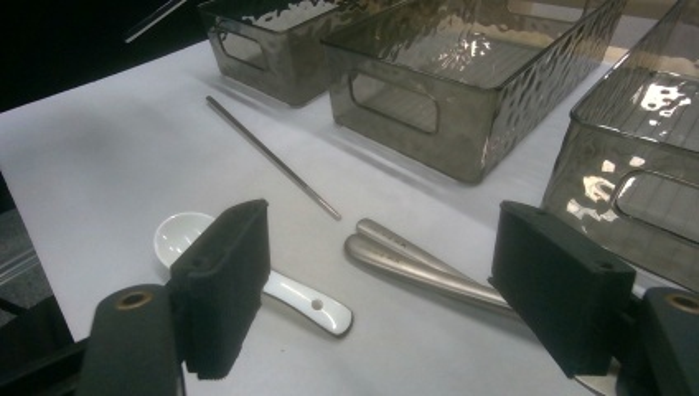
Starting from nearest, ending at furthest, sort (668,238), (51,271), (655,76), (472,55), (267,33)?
(668,238), (51,271), (267,33), (655,76), (472,55)

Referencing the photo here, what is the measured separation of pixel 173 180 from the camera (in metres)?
0.297

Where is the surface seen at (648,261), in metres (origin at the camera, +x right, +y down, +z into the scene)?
(0.162, 0.034, 0.192)

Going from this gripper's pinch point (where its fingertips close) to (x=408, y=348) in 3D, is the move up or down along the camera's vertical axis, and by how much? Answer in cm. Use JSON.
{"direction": "down", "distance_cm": 7.0}

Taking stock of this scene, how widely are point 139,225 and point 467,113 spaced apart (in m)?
0.244

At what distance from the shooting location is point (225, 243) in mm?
73

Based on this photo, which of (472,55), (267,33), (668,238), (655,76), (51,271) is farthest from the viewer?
(472,55)

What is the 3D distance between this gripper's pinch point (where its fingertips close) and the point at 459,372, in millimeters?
106

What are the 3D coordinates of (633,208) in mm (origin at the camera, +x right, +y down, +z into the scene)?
(184, 7, 230)

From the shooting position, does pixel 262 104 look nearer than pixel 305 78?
No

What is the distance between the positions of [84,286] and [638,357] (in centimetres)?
27.8

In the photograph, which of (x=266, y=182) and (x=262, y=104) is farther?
(x=262, y=104)

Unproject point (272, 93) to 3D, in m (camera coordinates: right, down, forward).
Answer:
(-0.080, -0.110, 0.375)

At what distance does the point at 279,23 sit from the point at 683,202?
1.500ft

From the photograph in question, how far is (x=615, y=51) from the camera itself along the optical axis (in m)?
0.387

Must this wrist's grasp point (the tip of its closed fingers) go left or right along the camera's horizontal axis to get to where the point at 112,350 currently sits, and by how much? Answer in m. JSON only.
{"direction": "left", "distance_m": 0.043}

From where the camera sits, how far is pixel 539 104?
0.280 metres

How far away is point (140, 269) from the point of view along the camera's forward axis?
234 millimetres

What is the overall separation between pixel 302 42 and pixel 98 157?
21.9cm

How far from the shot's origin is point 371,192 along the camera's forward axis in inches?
10.45

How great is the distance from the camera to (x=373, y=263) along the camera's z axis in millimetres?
219

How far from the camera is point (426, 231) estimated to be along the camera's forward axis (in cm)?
23.4

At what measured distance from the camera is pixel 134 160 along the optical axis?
12.74 inches

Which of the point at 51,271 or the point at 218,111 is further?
the point at 218,111

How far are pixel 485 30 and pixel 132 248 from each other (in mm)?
445

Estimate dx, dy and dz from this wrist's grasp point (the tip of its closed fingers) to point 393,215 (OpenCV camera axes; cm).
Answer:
(2.2, 0.5, 13.5)

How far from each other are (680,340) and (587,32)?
31.6 centimetres
